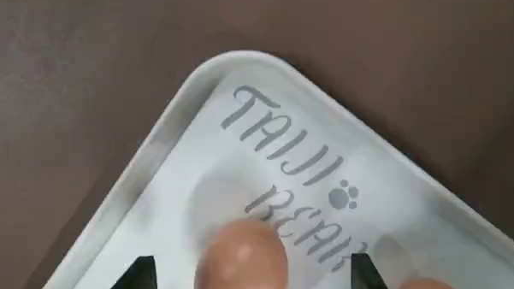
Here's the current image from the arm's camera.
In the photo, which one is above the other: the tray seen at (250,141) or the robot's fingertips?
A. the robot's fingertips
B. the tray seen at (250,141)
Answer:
B
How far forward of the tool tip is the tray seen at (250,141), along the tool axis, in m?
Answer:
0.015 m
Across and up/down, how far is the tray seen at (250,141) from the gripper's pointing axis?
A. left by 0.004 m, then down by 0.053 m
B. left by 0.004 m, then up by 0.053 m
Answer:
B
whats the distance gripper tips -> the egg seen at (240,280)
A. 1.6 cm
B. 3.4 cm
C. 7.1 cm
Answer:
A
